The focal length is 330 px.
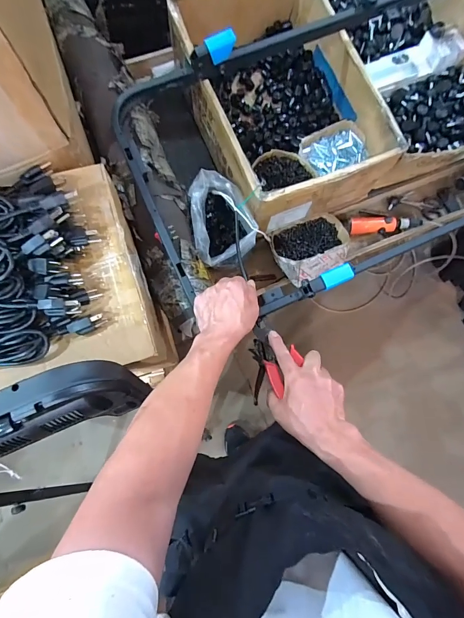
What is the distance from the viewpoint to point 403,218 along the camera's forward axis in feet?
2.81

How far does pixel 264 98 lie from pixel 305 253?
0.44 metres

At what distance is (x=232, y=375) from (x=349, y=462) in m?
0.99

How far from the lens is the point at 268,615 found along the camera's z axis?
248 millimetres

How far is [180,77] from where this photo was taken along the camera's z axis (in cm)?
63.8

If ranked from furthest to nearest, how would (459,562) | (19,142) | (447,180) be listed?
(447,180), (19,142), (459,562)

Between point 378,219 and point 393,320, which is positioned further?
point 393,320

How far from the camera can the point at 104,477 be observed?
1.010 feet

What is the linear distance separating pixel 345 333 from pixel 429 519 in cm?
119.1

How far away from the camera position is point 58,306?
44.8 cm

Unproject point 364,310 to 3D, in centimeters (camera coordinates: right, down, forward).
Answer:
(61.3, 1.3, 153.1)

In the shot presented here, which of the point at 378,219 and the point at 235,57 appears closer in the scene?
the point at 235,57

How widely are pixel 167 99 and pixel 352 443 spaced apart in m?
0.90

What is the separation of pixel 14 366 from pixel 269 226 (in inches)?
22.90

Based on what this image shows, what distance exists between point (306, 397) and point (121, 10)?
2.05m

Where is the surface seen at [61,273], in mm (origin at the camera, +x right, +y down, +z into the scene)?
(-251, -50, 480)

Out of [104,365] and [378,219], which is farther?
[378,219]

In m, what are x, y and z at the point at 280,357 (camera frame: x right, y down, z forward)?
(0.075, 0.077, 0.513)

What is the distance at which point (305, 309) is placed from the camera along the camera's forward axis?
56.21 inches

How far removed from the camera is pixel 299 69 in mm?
857

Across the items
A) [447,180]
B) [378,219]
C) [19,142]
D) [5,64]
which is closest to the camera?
[5,64]

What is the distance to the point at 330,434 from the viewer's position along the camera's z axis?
1.436 feet

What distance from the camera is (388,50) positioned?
90.1 centimetres
